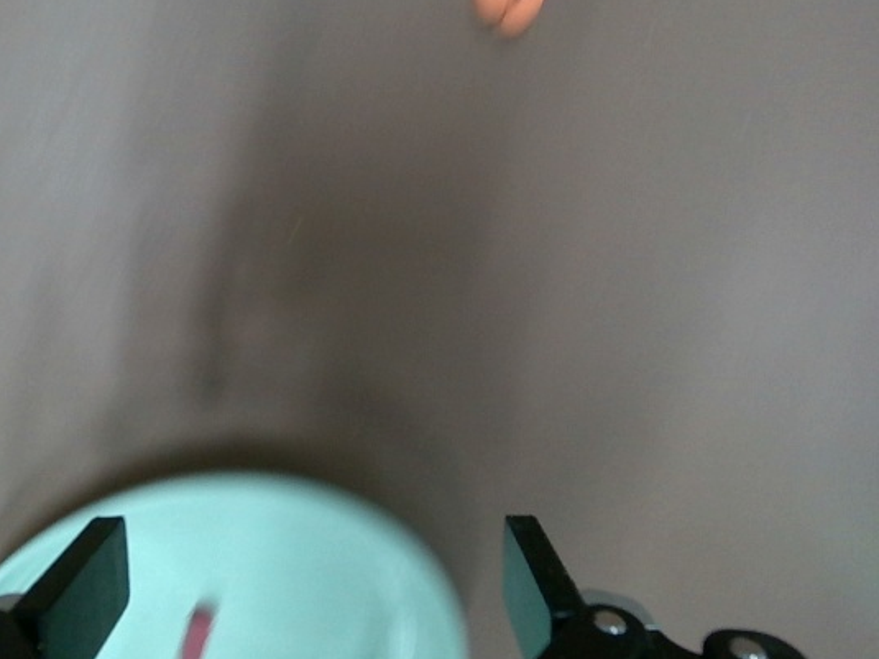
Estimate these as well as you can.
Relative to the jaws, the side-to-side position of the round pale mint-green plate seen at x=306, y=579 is 1.0 cm to the left.
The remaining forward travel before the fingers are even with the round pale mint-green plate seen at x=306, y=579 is 7.8 cm.
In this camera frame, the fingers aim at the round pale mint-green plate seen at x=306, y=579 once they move down.
